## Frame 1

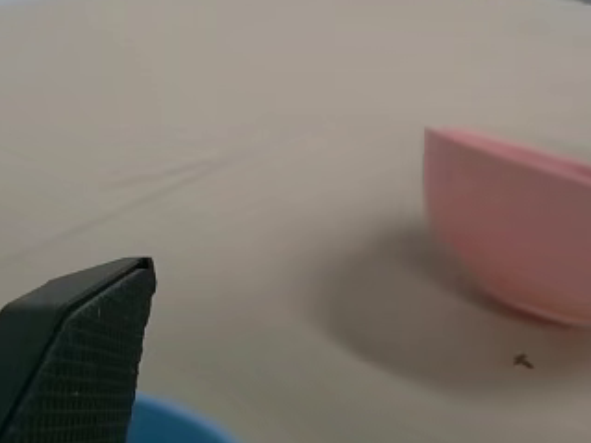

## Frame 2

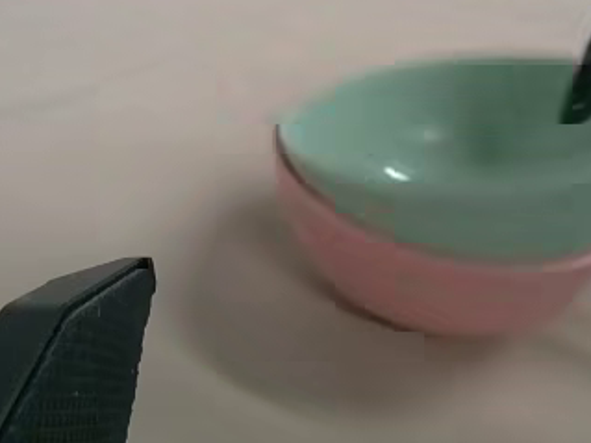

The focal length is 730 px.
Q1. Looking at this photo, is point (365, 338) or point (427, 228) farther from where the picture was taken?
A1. Point (365, 338).

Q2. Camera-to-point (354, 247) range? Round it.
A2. About 23 cm.

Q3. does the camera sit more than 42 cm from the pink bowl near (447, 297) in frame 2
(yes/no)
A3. No.

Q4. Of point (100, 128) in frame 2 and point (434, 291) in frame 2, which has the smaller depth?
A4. Point (434, 291) in frame 2.

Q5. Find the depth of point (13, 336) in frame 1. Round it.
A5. About 7 cm.

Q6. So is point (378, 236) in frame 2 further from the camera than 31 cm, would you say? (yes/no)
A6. No.

